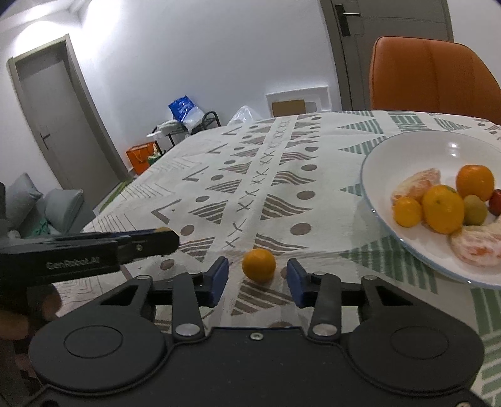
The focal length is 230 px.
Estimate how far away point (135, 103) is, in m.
2.004
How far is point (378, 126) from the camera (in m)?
0.320
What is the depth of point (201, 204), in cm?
26.9
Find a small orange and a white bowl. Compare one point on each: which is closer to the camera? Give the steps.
Small orange: pixel (258, 265), depth ≈ 16.4 cm
White bowl: pixel (407, 157), depth ≈ 20.6 cm
Comparison: 16.4 < 20.6
Closer to the camera: small orange
